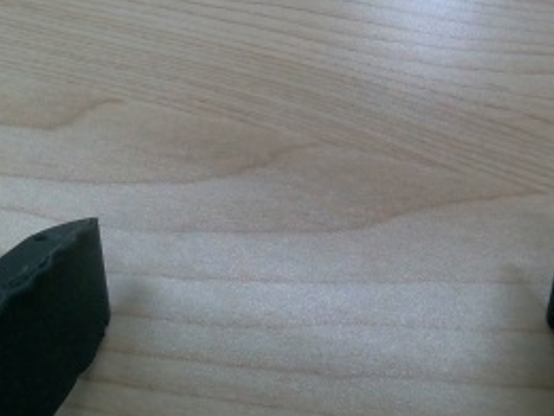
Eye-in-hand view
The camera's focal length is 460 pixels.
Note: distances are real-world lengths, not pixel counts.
<question>How far are the point at x=463, y=259 and the point at x=552, y=139 from each other?</question>
<answer>Somewhere around 4.3 centimetres.</answer>
<question>How far are the point at x=461, y=52 and the point at x=122, y=231 from each other?</question>
<answer>Somewhere around 10.3 centimetres.</answer>
<question>How far are the point at x=408, y=397 and the point at x=141, y=67 from each other?</question>
<answer>Somewhere around 10.7 centimetres.</answer>
<question>Tell me how far into the scene the point at x=461, y=52 sits, measured from the camera.</question>
<answer>It's roughly 13.0 centimetres from the lens.</answer>
<question>How far into the scene is the point at x=122, y=231, counting from the camera?</question>
<answer>Somewhere near 10.7 centimetres.</answer>
<question>The point at x=408, y=397 closer than the point at x=552, y=139? Write 1 for yes and 0 for no.</question>
<answer>1</answer>
<question>How much distance separates the camera from the point at x=463, y=259?</question>
<answer>That's 10.2 centimetres.</answer>
<question>Is the point at x=224, y=208 more distant from the camera than 24 centimetres? Write 1 for yes and 0 for no.</question>
<answer>0</answer>
